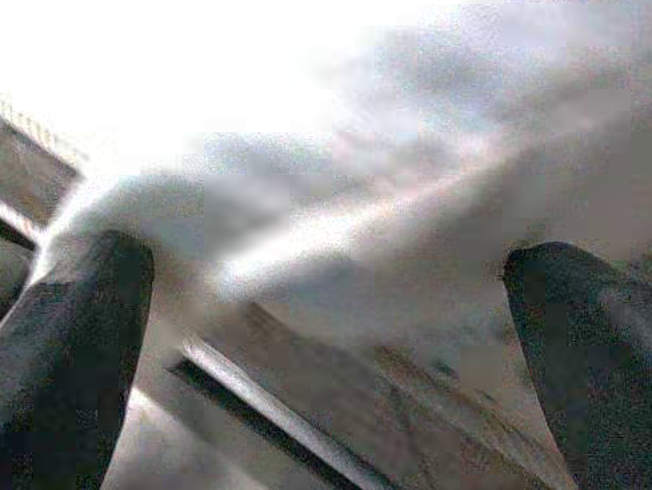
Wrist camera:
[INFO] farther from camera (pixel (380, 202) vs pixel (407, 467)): pixel (407, 467)
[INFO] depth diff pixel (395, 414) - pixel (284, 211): 121 millimetres
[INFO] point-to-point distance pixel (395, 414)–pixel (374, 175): 144 millimetres
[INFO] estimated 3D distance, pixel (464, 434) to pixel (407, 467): 41 millimetres
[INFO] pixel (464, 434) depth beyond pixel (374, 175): 105 millimetres
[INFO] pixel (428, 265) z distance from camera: 92 millimetres
